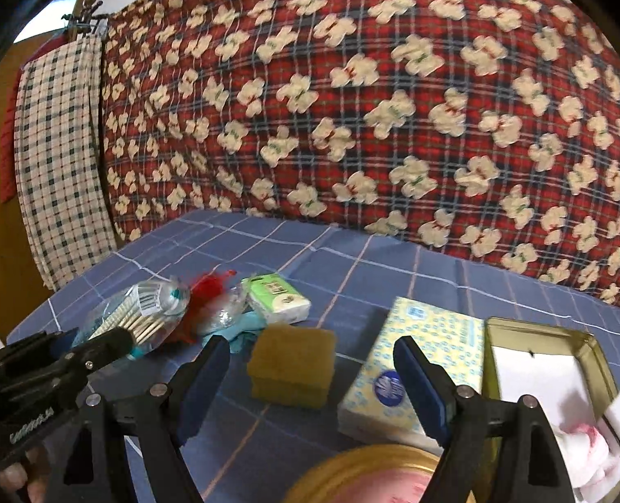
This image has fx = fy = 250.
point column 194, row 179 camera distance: 592 mm.
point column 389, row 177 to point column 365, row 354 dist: 288 mm.
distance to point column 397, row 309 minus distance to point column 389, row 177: -184 mm.
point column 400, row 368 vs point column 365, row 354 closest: Point column 400, row 368.
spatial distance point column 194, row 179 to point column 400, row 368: 649 mm.
